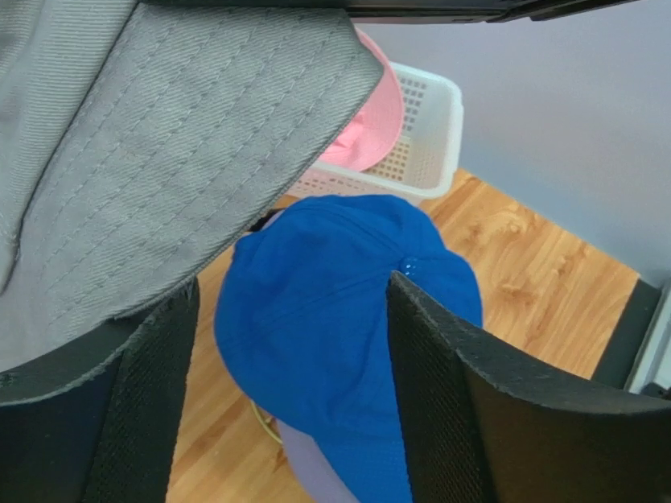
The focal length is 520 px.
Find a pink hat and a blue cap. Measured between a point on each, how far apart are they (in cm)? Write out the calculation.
Pink hat: at (370, 135), depth ≈ 73.6 cm
Blue cap: at (302, 298), depth ≈ 33.6 cm
Offset in the image plane ≈ 19.7 cm
Depth offset = 73.6 − 33.6 = 40.0 cm
Total distance = √(offset in the image plane² + depth offset²) = √(19.7² + 40.0²) = 44.6 cm
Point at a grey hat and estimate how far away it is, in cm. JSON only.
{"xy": [59, 129], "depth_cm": 11.8}
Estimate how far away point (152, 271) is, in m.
0.11
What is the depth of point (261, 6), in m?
0.10
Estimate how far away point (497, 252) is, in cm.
69.7
